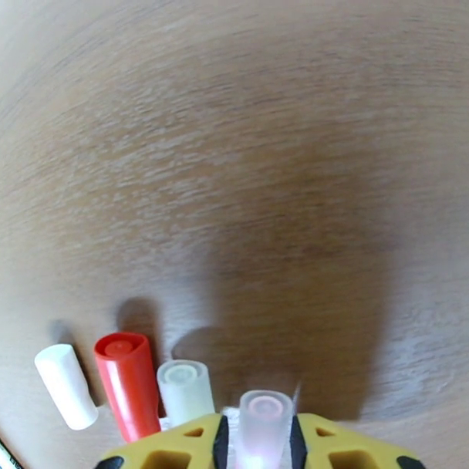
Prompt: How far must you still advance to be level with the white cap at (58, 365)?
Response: Approx. 0.7 cm

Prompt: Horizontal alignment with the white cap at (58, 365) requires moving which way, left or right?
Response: Left

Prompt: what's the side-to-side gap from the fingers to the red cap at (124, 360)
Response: Left 4.4 cm

